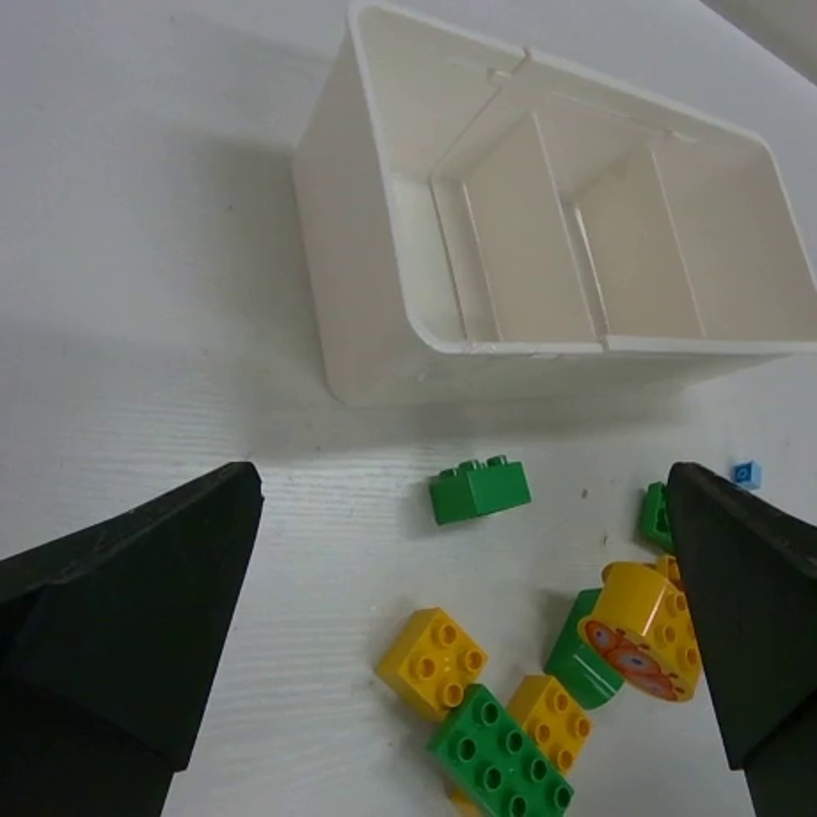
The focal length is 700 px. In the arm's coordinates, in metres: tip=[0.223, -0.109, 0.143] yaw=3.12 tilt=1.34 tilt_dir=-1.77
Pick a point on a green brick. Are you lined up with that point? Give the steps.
Green brick: pixel (592, 682)
Where the gripper would land if it went straight down: (256, 568)
Error right in the picture: about 0.154 m
Error up in the picture: about -0.042 m
Picture right, in the arm's axes = (cos(yaw), sin(yaw)) = (cos(3.12), sin(3.12)) = (-1.000, 0.022)
Picture up, in the arm's axes = (-sin(yaw), cos(yaw)) = (-0.022, -1.000)
Move = error right * picture right + error up * picture up = 0.154 * (-1.000, 0.022) + (-0.042) * (-0.022, -1.000) = (-0.153, 0.045) m
Target = tip + move = (0.223, -0.109) + (-0.153, 0.045) = (0.070, -0.064) m
Distance to move = sqrt((-0.153)^2 + 0.045^2) = 0.159 m
Lined up (within 0.02 m)? 0.159 >= 0.02, so no
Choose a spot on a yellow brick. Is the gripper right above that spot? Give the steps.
Yellow brick: pixel (434, 658)
Where the gripper would land if it went straight down: (256, 568)
Error right in the picture: about 0.069 m
Error up in the picture: about -0.032 m
Picture right, in the arm's axes = (cos(yaw), sin(yaw)) = (cos(3.12), sin(3.12)) = (-1.000, 0.022)
Picture up, in the arm's axes = (-sin(yaw), cos(yaw)) = (-0.022, -1.000)
Move = error right * picture right + error up * picture up = 0.069 * (-1.000, 0.022) + (-0.032) * (-0.022, -1.000) = (-0.068, 0.034) m
Target = tip + move = (0.223, -0.109) + (-0.068, 0.034) = (0.155, -0.075) m
Distance to move = sqrt((-0.068)^2 + 0.034^2) = 0.076 m
Lined up (within 0.02 m)? 0.076 >= 0.02, so no
